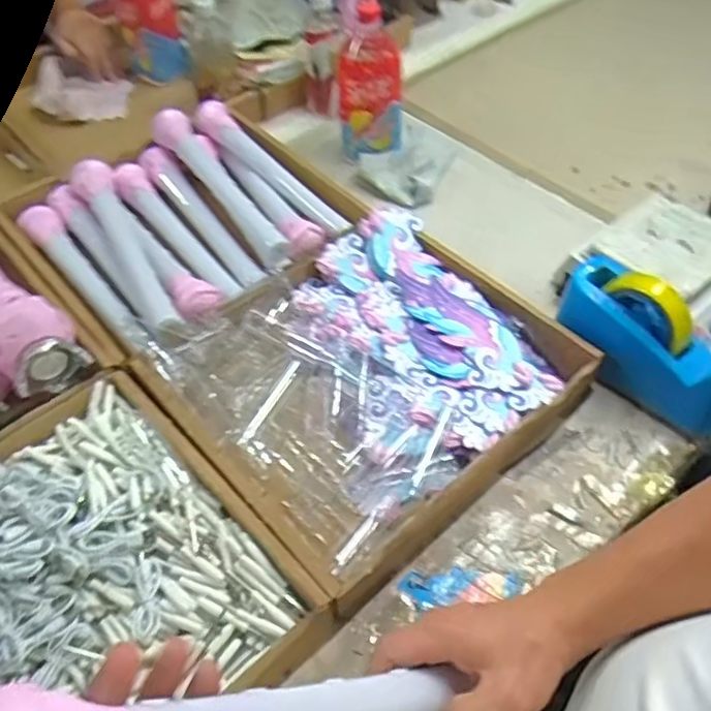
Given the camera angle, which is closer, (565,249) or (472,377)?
(472,377)

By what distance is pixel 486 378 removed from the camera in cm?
67.9

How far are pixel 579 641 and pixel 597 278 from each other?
0.423 m

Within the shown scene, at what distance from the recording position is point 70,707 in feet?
0.716

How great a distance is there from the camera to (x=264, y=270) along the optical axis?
801mm

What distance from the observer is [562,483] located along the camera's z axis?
0.642m

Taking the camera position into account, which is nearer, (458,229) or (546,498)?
(546,498)

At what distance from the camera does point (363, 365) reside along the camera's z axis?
2.221ft

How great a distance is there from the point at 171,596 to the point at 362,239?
462 mm

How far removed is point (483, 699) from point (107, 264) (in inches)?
26.38

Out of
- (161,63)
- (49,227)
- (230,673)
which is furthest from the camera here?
(161,63)

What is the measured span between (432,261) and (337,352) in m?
0.189

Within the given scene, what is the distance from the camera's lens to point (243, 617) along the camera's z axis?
543 mm

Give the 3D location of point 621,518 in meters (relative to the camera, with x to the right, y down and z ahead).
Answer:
(0.257, 0.157, 0.617)

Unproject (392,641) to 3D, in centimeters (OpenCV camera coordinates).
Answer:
(2.1, 16.1, 36.0)

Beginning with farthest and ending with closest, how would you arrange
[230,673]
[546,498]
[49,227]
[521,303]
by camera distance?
[49,227] > [521,303] > [546,498] > [230,673]

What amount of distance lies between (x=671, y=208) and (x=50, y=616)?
78.5 centimetres

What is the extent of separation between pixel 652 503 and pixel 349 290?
406 mm

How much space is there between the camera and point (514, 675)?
0.344 m

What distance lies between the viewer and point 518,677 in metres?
0.344

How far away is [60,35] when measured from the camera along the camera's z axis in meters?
1.072

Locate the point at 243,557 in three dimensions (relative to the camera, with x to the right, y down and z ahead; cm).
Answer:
(-9.9, 17.9, 56.7)
